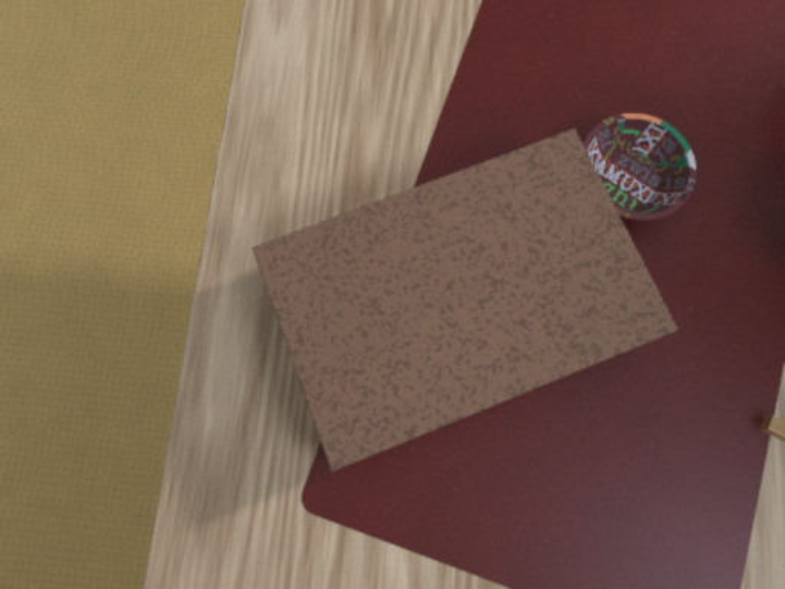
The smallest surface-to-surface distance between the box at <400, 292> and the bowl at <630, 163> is 5 mm.
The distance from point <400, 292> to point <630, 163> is 221 mm.
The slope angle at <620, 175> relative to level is 0°.
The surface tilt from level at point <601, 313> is 0°.
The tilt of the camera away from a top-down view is 13°.
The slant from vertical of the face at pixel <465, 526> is 90°.
